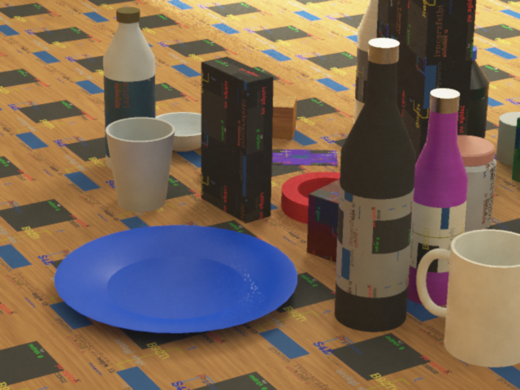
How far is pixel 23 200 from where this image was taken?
1.87m

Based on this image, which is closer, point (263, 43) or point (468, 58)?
point (468, 58)

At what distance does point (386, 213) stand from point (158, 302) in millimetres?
272

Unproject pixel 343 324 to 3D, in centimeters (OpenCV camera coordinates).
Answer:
(8.7, 13.5, 158.7)

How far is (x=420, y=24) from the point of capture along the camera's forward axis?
1784 mm

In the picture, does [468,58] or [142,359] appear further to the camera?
[468,58]

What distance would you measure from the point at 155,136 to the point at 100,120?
0.920 feet

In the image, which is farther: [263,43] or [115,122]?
[263,43]

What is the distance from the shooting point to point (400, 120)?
1.51 metres

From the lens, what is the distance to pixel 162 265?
1.70m

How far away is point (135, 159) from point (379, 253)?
397 millimetres

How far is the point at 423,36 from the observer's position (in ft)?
5.83

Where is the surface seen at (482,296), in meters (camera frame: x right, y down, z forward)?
(0.217, 0.099, 1.483)

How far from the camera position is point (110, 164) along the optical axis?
197.0 cm

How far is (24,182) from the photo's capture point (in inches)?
75.83

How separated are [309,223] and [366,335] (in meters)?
0.20

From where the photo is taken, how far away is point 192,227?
1.77 meters
